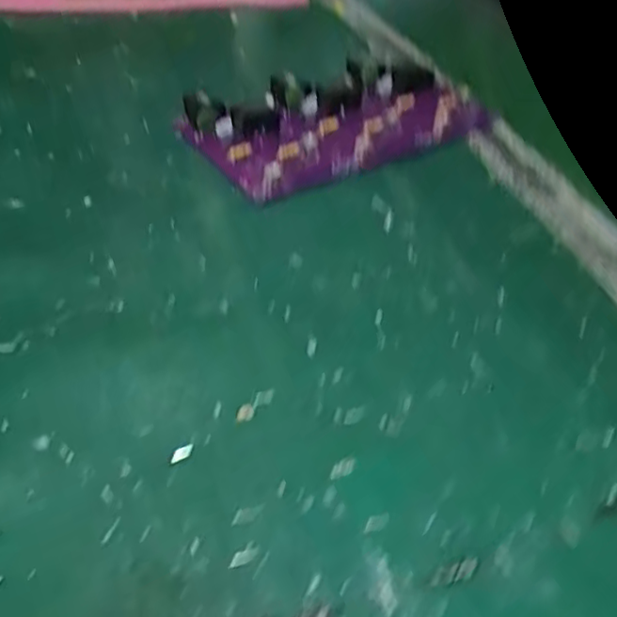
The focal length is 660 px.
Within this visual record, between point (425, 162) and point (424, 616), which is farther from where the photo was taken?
point (425, 162)

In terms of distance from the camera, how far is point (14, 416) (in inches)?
12.63

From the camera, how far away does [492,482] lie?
0.308 metres

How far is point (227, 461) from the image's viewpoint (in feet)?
1.027

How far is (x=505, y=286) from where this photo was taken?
420 millimetres

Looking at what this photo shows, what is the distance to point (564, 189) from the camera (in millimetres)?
507

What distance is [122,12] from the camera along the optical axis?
0.715 meters

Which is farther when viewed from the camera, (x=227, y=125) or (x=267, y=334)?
(x=227, y=125)

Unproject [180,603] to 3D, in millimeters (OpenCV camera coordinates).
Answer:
(-51, 116, 260)

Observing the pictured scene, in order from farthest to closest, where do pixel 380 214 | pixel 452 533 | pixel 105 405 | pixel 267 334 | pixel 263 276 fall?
pixel 380 214 → pixel 263 276 → pixel 267 334 → pixel 105 405 → pixel 452 533

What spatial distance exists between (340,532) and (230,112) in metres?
0.373

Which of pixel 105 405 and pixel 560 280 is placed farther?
pixel 560 280

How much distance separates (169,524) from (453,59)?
0.795 m

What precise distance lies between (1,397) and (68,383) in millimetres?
32

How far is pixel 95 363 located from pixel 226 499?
0.108 metres

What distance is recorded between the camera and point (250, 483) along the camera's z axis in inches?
11.91

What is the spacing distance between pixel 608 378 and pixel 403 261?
142 millimetres

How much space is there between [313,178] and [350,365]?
19.1cm

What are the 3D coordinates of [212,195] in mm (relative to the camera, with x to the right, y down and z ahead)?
(-72, -84, 491)

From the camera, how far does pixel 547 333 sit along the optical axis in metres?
0.388

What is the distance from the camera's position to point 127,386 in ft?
1.108

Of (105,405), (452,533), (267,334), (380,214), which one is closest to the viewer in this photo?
(452,533)

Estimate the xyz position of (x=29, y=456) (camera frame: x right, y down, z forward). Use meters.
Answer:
(-0.130, 0.069, 0.307)
